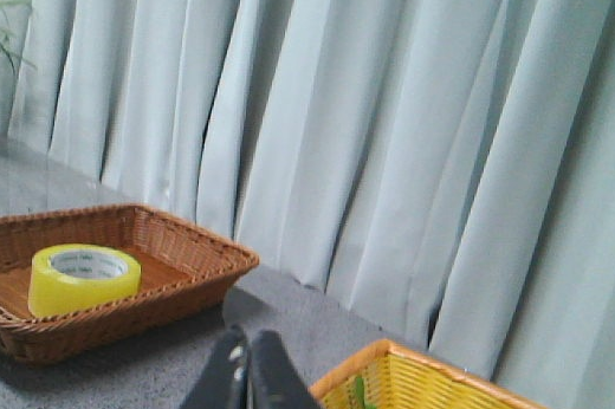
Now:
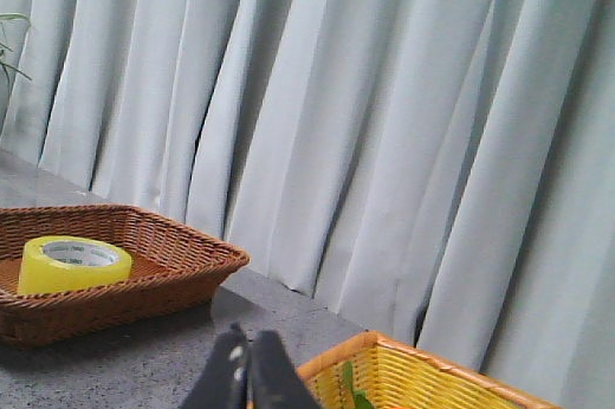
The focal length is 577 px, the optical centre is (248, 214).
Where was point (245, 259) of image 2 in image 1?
[255, 261]
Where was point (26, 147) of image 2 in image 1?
[35, 136]
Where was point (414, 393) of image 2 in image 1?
[427, 403]
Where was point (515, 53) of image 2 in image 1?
[531, 46]
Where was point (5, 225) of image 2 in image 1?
[14, 233]
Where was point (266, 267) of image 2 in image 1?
[278, 262]
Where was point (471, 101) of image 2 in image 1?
[485, 95]
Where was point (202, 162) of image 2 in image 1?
[211, 153]
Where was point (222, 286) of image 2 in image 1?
[233, 287]
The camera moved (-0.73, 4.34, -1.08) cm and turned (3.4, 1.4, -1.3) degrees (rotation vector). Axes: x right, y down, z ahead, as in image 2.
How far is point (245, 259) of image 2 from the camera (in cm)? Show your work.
In image 1: (255, 261)
Lens distortion: small
With the camera's turn undone = (255, 261) rotated by (-3.4, -1.4, 1.3) degrees = (239, 296)
Shift in y = 296 - 259 = 37 px
Pixels from centre = 296 - 214 = 82 px
Depth = (focal length * move down - pixels from centre * move ahead) / shift = (577 * 4.34 - 82 * (-1.08)) / 37 = (2504.18 - (-88.56)) / 37 = 2592.74 / 37 = 70.1 cm
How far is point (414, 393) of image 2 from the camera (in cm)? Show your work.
In image 1: (427, 403)
Lens distortion: small
With the camera's turn undone = (427, 403) rotated by (-3.4, -1.4, 1.3) degrees = (411, 444)
Shift in y = 444 - 393 = 51 px
Pixels from centre = 444 - 214 = 230 px
Depth = (focal length * move down - pixels from centre * move ahead) / shift = (577 * 4.34 - 230 * (-1.08)) / 51 = (2504.18 - (-248.4)) / 51 = 2752.58 / 51 = 54.0 cm
